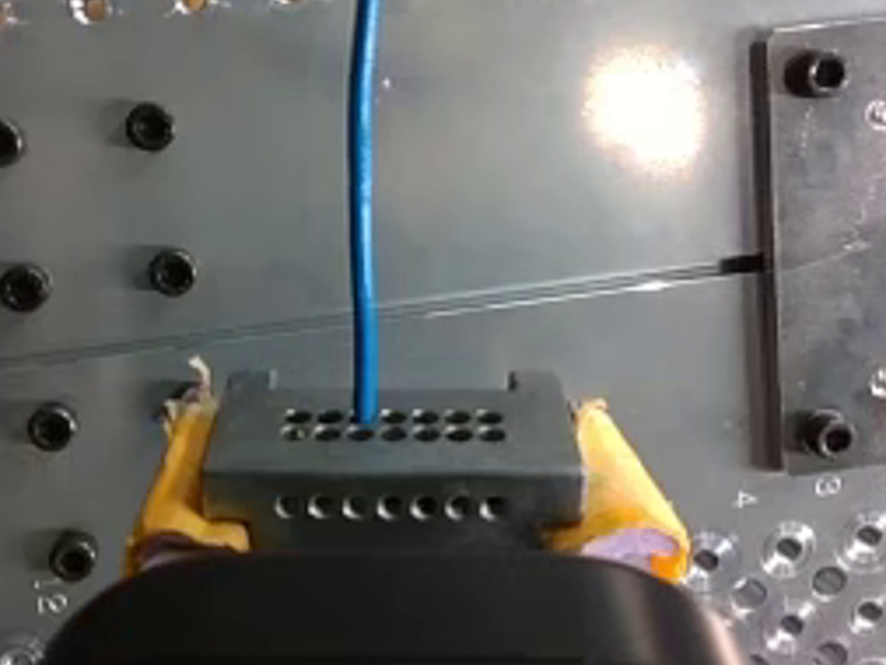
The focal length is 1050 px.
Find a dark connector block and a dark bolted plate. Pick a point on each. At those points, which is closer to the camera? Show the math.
Dark connector block: at (383, 456), depth ~ 11.4 cm
Dark bolted plate: at (870, 232), depth ~ 23.3 cm
Depths: 11.4 < 23.3
Closer: dark connector block
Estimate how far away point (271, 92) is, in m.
0.22
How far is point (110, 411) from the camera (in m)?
0.23
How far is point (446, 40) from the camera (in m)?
0.22
